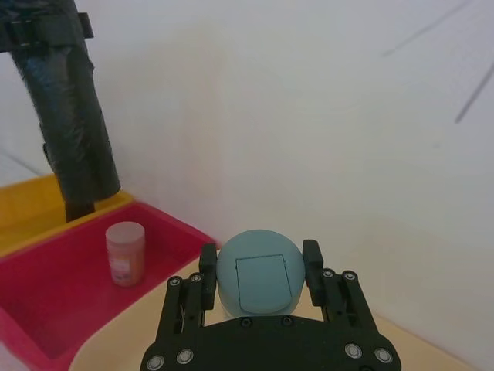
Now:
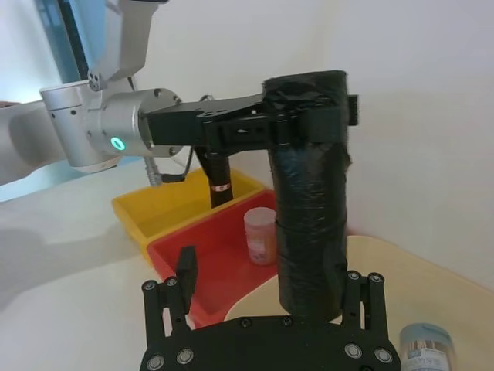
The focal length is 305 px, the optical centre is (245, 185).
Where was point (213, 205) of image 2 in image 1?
[68, 220]
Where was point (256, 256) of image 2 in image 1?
[120, 277]
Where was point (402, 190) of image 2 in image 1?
[269, 204]
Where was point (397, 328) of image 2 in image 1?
hidden
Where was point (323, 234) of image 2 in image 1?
moved
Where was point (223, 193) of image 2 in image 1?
[83, 207]
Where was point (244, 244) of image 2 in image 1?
[106, 264]
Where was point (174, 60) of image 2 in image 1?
hidden
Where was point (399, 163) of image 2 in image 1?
[266, 179]
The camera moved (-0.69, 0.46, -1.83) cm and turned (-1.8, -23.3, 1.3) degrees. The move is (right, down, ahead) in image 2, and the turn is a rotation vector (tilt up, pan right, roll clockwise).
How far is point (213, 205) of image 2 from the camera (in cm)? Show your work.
In image 1: (68, 220)
Lens distortion: small
Without the rotation = (68, 220) rotated by (1.8, 23.3, -1.3) degrees = (209, 209)
Shift in x = 209 − 213 = -4 px, too small to triangulate
Depth ≈ 58.7 cm
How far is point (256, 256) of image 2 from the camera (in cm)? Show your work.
In image 1: (120, 277)
Lens distortion: small
Without the rotation = (120, 277) rotated by (1.8, 23.3, -1.3) degrees = (253, 261)
Shift in y = 261 − 256 = 5 px, too small to triangulate
Depth ≈ 46.8 cm
